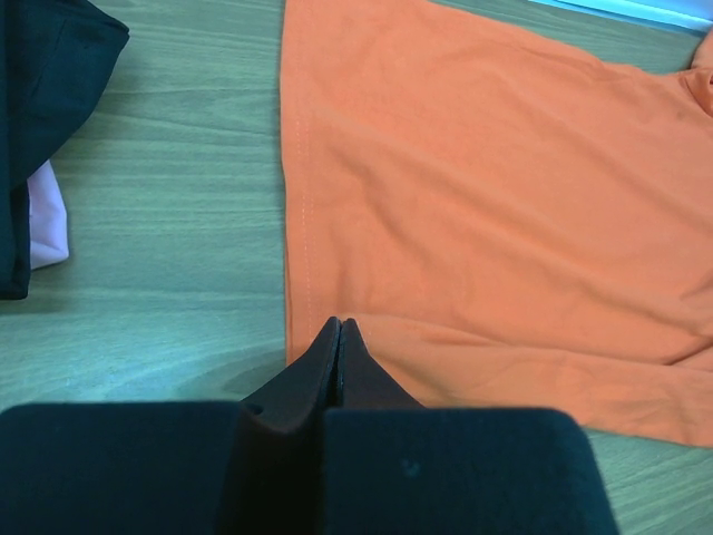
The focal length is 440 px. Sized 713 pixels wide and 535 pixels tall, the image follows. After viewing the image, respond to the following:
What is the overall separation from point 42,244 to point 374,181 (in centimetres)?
19.0

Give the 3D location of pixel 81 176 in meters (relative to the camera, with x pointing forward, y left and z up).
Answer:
(0.236, 0.152, 0.053)

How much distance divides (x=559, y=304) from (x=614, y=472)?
0.117 metres

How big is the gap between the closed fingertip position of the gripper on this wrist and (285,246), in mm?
124

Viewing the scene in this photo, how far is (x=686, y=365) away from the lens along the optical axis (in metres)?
0.336

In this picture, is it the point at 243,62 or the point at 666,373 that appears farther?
the point at 666,373

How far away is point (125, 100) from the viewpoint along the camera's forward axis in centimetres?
25.4

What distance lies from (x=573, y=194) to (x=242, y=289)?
0.868ft

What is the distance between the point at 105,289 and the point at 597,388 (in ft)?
1.047

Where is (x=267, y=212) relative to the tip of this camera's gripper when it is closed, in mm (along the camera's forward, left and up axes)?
(114, 49, 55)

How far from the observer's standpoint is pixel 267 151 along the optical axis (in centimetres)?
27.4

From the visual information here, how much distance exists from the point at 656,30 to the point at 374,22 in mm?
315

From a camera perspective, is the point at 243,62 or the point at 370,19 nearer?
the point at 243,62

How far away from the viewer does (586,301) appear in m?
0.322

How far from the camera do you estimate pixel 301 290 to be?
25.8cm

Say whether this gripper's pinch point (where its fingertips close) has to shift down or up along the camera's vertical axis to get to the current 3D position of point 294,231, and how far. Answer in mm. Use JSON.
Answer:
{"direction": "up", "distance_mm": 44}

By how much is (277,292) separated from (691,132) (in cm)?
42.2

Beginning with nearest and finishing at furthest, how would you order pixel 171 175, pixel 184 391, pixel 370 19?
1. pixel 184 391
2. pixel 171 175
3. pixel 370 19

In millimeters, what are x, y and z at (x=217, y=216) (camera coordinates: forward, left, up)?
(254, 83, 33)

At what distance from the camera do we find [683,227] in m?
0.374

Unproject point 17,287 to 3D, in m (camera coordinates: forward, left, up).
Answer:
(0.180, 0.142, -0.006)

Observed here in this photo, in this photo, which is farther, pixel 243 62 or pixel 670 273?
pixel 670 273

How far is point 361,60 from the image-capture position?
313 mm

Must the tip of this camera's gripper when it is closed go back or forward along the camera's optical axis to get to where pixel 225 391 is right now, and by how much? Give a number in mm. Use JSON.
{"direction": "forward", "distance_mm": 83}

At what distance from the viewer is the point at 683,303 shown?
0.351 m

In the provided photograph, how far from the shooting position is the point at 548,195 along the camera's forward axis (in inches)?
13.21

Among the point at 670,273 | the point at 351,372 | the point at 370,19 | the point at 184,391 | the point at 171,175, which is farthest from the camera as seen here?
the point at 670,273
